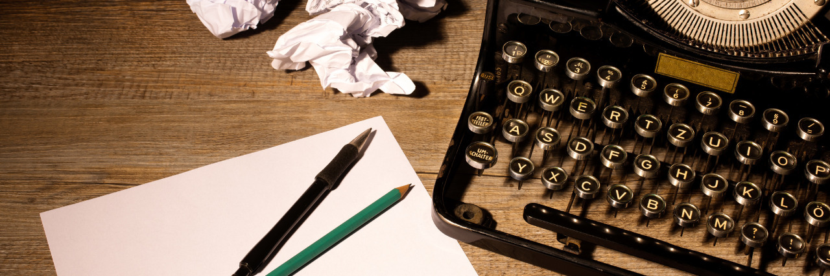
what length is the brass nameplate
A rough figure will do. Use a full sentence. The longest measurement of the brass nameplate is around 5 cm.
